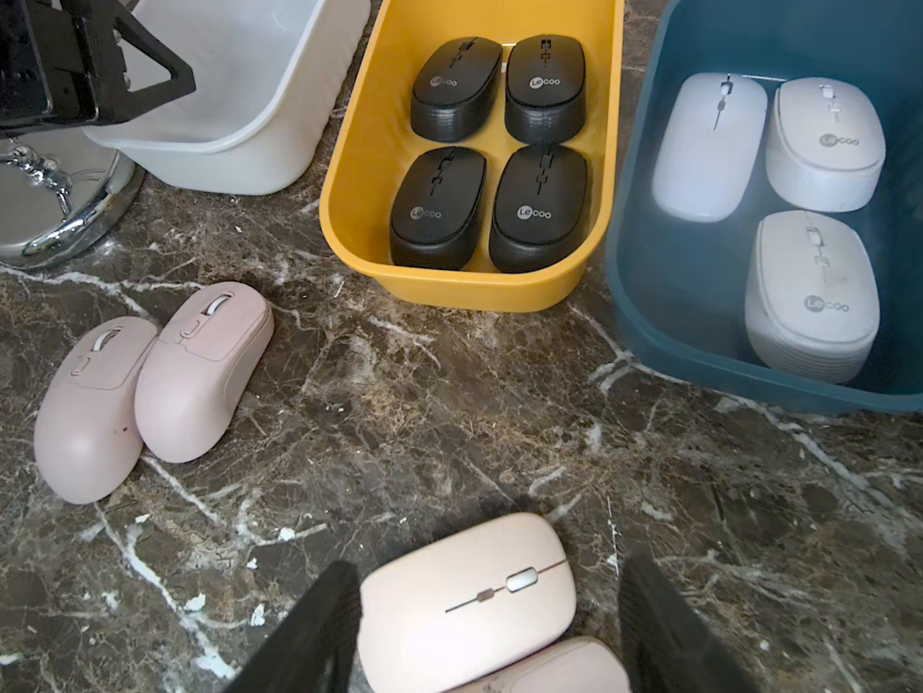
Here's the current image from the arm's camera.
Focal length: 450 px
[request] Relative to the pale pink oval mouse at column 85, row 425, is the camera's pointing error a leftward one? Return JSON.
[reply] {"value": "no"}
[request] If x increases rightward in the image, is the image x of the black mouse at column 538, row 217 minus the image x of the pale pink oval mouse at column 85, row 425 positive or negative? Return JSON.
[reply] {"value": "positive"}
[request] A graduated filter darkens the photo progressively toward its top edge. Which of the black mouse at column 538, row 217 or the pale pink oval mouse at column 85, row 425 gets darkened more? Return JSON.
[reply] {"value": "the black mouse"}
